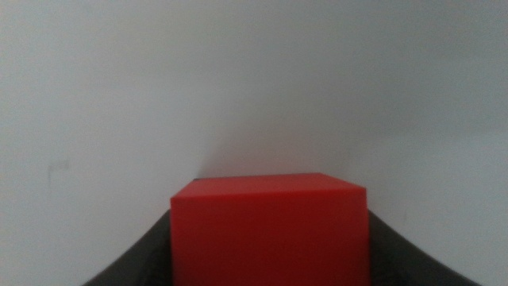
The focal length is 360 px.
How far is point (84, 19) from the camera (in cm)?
14.7
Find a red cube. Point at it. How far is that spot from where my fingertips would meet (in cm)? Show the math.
Where the fingertips would meet: pixel (269, 231), depth ≈ 11.9 cm
Red cube: pixel (268, 230), depth ≈ 9.5 cm
Forward = object depth − fingertip depth = 9.5 − 11.9 = -2.4 cm
Right of the fingertips ≈ -0.1 cm
Down from the fingertips ≈ -0.6 cm
Distance = √(forward² + right² + down²) = √((-2.4)² + (-0.1)² + (-0.6)²) = 2.5 cm
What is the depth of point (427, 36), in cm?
15.4
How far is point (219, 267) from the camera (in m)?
0.095
